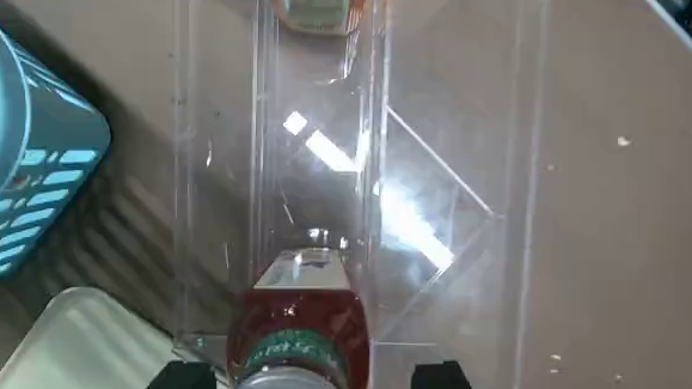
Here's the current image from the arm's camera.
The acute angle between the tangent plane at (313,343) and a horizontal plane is 89°.
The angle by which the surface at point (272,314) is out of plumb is 29°.
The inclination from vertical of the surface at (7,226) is 7°.
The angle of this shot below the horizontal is 88°.
